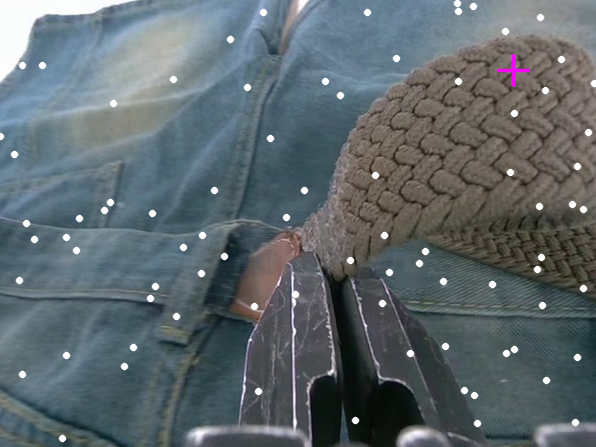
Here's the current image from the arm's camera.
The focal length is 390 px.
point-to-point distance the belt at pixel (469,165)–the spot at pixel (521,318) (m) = 0.094
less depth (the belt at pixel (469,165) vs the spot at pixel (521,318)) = belt at pixel (469,165)
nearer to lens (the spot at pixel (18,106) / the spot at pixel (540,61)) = spot at pixel (540,61)
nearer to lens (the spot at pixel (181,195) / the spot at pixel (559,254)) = spot at pixel (559,254)
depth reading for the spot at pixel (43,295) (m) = 0.184
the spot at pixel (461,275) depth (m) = 0.146
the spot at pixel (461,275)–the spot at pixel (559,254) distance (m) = 0.032
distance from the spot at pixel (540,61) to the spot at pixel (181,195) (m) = 0.164
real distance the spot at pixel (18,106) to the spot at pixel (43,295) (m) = 0.201
